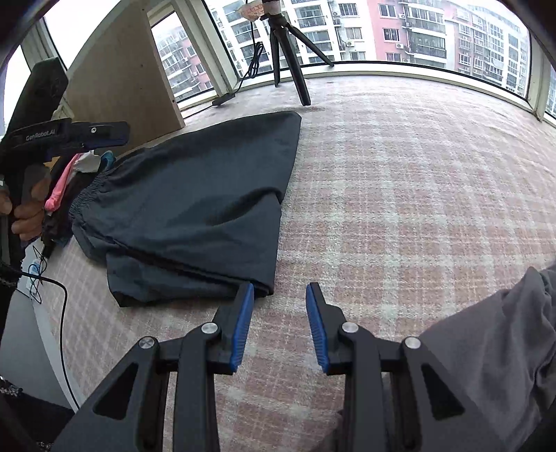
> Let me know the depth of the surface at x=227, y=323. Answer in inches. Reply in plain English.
The distance between the lens and the surface at x=227, y=323 is 3.2 in.
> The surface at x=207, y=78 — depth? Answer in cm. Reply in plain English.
The surface at x=207, y=78 has a depth from the camera of 45.4 cm.
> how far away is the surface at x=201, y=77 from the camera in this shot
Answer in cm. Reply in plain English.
The distance from the camera to the surface at x=201, y=77 is 45.2 cm.
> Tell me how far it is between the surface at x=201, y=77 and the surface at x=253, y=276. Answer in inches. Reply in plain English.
A string stretched from the surface at x=201, y=77 to the surface at x=253, y=276 would measure 23.1 in.
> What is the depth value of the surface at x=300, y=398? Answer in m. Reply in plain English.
From the lens, the surface at x=300, y=398 is about 0.112 m away.
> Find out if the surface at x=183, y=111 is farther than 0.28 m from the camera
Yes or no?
yes
